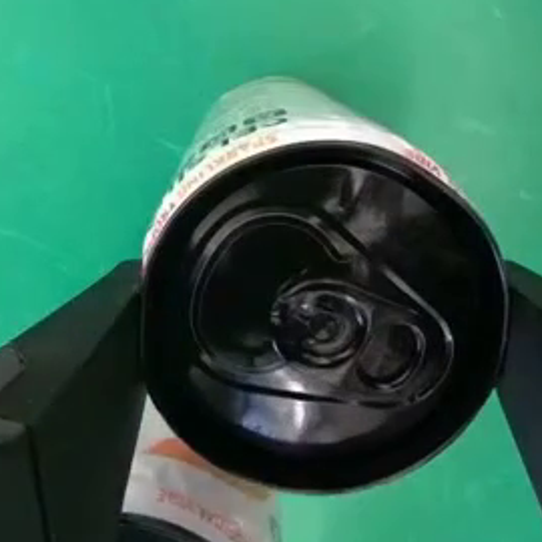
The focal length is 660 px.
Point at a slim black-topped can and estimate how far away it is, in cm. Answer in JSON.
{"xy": [326, 290], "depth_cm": 9.1}
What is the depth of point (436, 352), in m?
0.09
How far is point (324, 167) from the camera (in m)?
0.09
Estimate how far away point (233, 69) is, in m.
0.26
